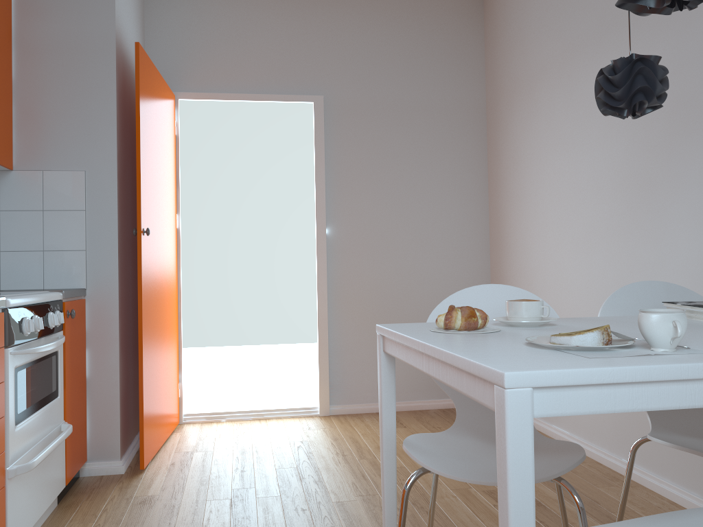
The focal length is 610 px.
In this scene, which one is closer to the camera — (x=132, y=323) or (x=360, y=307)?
(x=132, y=323)

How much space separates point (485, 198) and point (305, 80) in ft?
4.70

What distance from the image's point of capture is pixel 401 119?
4.04 metres

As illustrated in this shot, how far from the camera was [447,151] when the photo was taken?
408 cm

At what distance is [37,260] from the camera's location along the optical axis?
2.80 m

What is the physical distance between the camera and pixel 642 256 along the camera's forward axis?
8.37 ft

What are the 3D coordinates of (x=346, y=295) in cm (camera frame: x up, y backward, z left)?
(-25, -395, -9)

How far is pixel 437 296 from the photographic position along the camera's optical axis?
4.04 m

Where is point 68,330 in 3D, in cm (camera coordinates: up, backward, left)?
(-31, -254, 110)

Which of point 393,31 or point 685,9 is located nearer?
point 685,9

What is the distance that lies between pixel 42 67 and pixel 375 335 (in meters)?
2.43

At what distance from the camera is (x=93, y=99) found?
286 cm

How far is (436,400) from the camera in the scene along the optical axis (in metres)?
4.01

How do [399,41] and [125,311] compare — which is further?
[399,41]

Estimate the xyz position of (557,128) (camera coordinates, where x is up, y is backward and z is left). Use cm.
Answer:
(68, -322, -118)

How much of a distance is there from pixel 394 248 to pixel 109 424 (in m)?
2.04

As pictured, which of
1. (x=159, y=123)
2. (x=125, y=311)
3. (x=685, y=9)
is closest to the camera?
(x=685, y=9)

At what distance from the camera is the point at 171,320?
352 cm

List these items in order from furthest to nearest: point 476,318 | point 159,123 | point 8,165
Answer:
1. point 159,123
2. point 8,165
3. point 476,318

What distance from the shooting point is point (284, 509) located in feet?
7.74

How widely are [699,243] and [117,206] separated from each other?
245cm

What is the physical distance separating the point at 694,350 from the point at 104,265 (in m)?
2.48

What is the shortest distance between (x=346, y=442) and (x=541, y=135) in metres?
2.00
